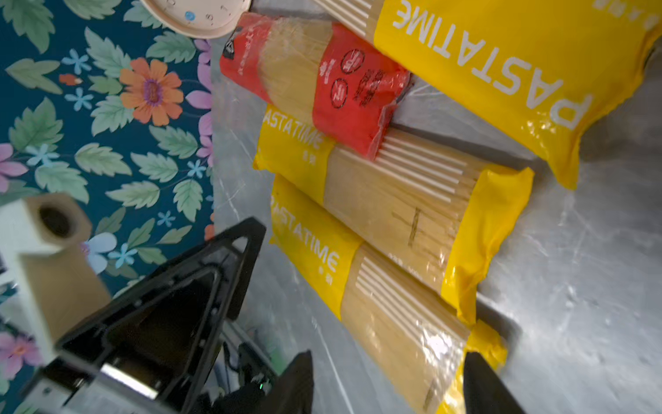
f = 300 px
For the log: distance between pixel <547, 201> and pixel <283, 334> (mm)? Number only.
349

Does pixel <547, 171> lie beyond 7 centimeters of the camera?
yes

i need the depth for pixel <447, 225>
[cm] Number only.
16.8

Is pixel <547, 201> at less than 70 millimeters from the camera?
no

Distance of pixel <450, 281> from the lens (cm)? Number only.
16.8

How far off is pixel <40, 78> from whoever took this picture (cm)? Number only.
51.5

